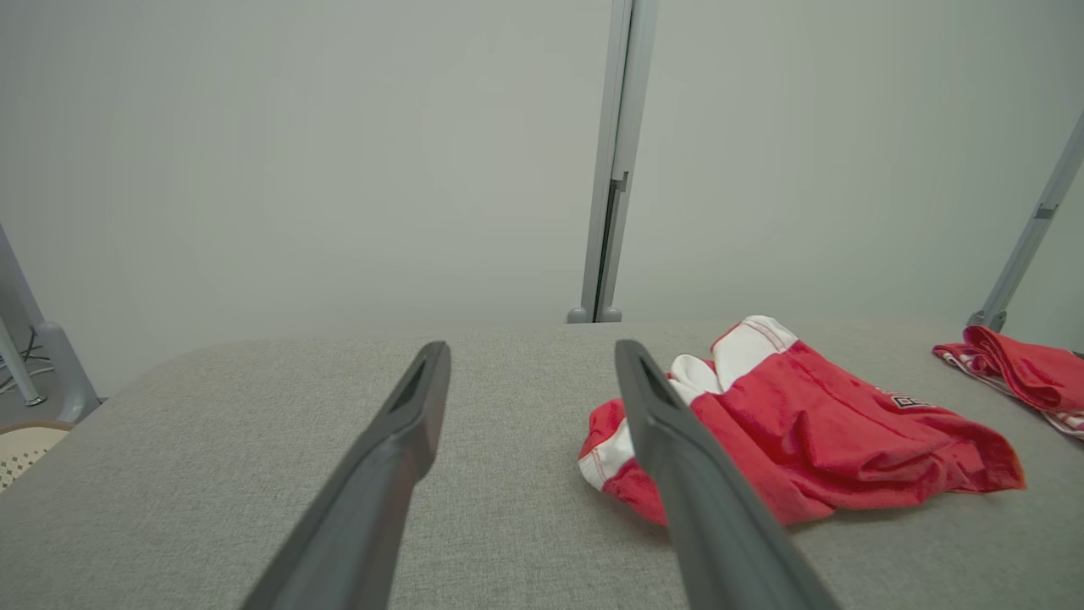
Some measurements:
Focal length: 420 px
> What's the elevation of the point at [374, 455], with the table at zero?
Its height is 0.166 m.
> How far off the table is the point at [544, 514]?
Its height is 0.000 m.
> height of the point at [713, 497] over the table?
It's 0.163 m up.
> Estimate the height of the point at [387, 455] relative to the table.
Its height is 0.165 m.
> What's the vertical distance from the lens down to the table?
It's 0.216 m up.
